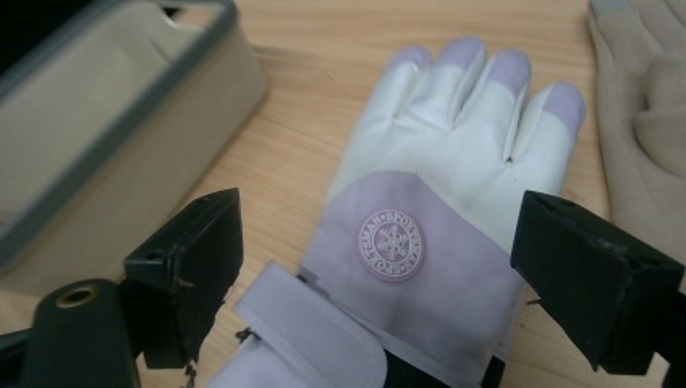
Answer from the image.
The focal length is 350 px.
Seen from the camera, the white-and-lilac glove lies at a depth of 14 centimetres.
